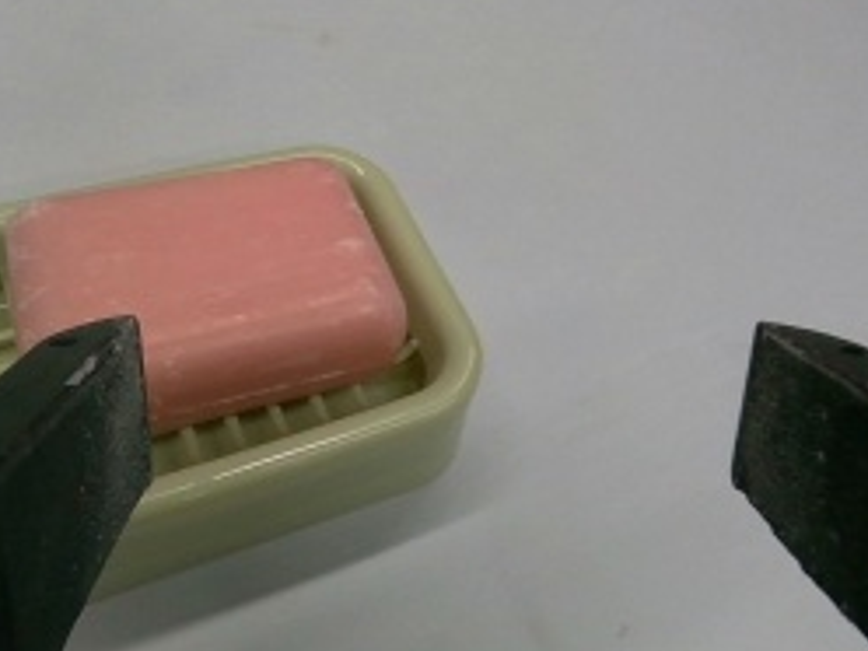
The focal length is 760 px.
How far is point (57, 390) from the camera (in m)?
0.075
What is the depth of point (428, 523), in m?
0.178
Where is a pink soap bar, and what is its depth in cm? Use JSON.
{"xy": [229, 257], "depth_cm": 15.7}
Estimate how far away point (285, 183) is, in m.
0.170
